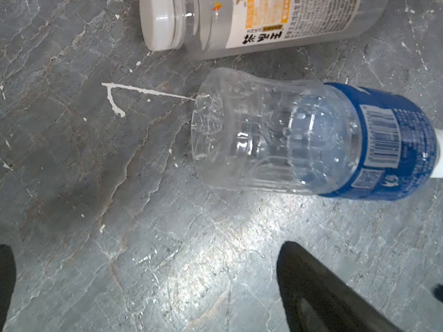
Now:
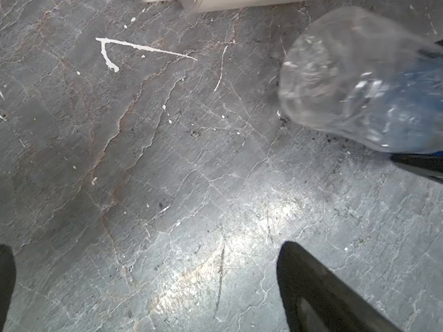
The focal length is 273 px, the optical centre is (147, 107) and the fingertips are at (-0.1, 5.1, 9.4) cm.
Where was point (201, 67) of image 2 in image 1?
[205, 110]
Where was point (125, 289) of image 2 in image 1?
out of view
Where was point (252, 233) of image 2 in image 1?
[257, 274]
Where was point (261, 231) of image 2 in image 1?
[266, 272]
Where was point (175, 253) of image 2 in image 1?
[183, 298]
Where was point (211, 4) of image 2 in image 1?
[217, 53]
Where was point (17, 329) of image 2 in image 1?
out of view
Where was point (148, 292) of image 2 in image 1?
out of view
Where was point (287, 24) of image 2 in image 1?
[287, 64]
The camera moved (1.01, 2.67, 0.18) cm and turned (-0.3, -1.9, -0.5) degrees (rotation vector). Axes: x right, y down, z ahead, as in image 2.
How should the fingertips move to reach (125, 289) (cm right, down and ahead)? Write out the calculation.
In image 1: out of view, so can't triangulate
Depth by eye ~ 16.4 cm
Right of the camera ~ -1.3 cm
Down from the camera ~ 10.3 cm
Offset = (right, down, depth) - fingertips = (-1.3, 10.3, 16.4) - (-0.1, 5.1, 9.4) = (-1.2, 5.2, 7.0) cm
Between the fingers? no
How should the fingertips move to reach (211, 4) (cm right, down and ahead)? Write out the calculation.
In image 1: (217, 53)
Lens distortion: small, but non-square pixels can throw off triangulation
Depth by eye ~ 15.9 cm
Right of the camera ~ 3.7 cm
Down from the camera ~ -5.6 cm
Offset = (right, down, depth) - fingertips = (3.7, -5.6, 15.9) - (-0.1, 5.1, 9.4) = (3.8, -10.7, 6.5) cm
Between the fingers? no
